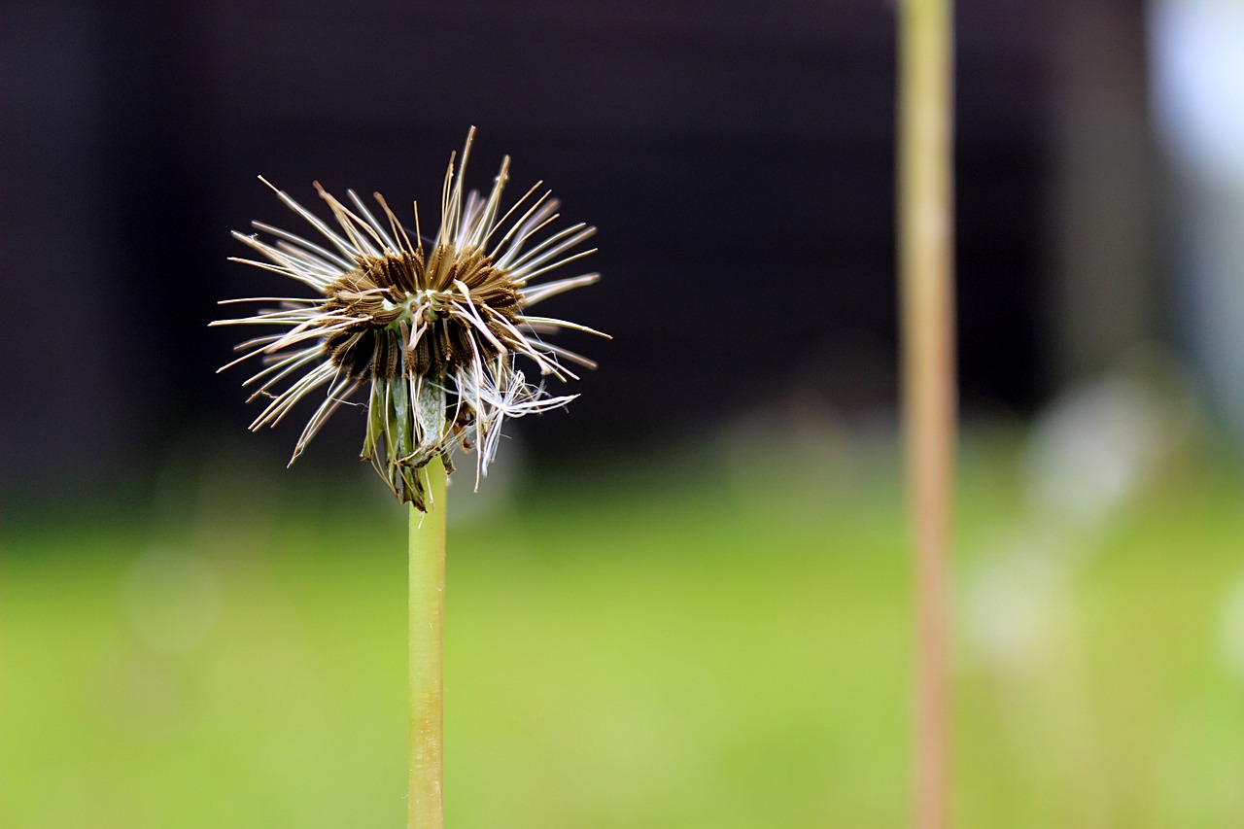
Operator: What's the depth of the brown seed cluster in this frame? Answer in a sentence.
Robot: The picture puts the brown seed cluster at a depth of 0.134 metres.
Operator: Along the viewing direction, how far away is the green dandelion stem at column 427, row 651? Answer in a sentence.
Robot: Relative to the camera, the green dandelion stem at column 427, row 651 sits at a depth of 0.124 metres.
Operator: What distance separates the dandelion seed from the camera? Answer in a sentence.
Robot: The estimated depth of the dandelion seed from the camera is 0.131 metres.
Operator: How far off is the spot at column 393, row 297 from whoever took this picture? Answer in a sentence.
Robot: The picture puts the spot at column 393, row 297 at a depth of 0.136 metres.
Operator: Quick one: depth of the spot at column 363, row 328? Answer in a sentence.
Robot: The distance between the lens and the spot at column 363, row 328 is 0.136 metres.
Operator: How far does the green dandelion stem at column 427, row 651 sit from the dandelion seed at column 417, row 323? Answer in a sentence.
Robot: Taking depth into account, the dandelion seed at column 417, row 323 and the green dandelion stem at column 427, row 651 are 0.023 metres apart.
